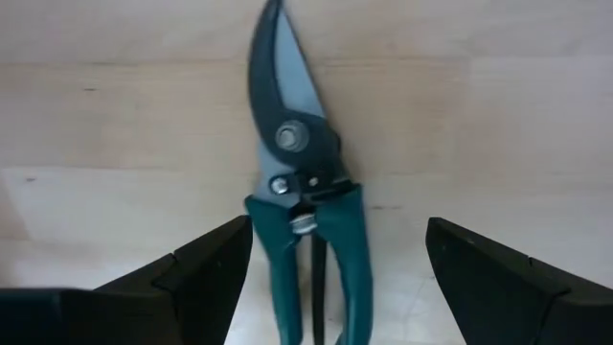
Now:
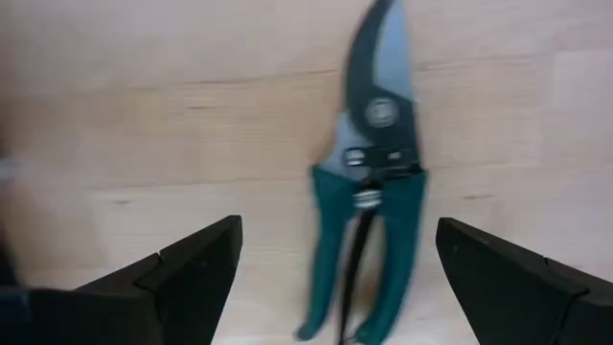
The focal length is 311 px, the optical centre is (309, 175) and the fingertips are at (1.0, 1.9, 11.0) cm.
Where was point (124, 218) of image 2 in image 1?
[35, 195]
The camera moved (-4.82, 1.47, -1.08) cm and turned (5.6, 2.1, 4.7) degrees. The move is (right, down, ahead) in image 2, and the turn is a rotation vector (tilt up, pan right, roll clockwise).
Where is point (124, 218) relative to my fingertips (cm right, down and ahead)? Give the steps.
Same point in image 1: (35, 195)
Lens distortion: small
Corrected for the turn = (35, 195) rotated by (-5.6, -2.1, -4.7) degrees = (14, 251)
Disparity in x = 14 - 124 = -110 px
Pixels from centre = 14 - 309 = -295 px
Depth = (focal length * move right - pixels from centre * move ahead) / disparity = (311 * (-4.82) - (-295) * (-1.08)) / (-110) = (-1499.02 - 318.6) / (-110) = -1817.62 / (-110) = 16.5 cm
Right of the camera = (x - centre x) * depth / focal length = (124 - 309) * 16.5 / 311 = -9.8 cm
Down from the camera = (y - centre y) * depth / focal length = (218 - 175) * 16.5 / 311 = 2.3 cm
Offset = (right, down, depth) - fingertips = (-9.8, 2.3, 16.5) - (1.0, 1.9, 11.0) = (-10.8, 0.4, 5.5) cm
Would closing now pinch that exact spot? no
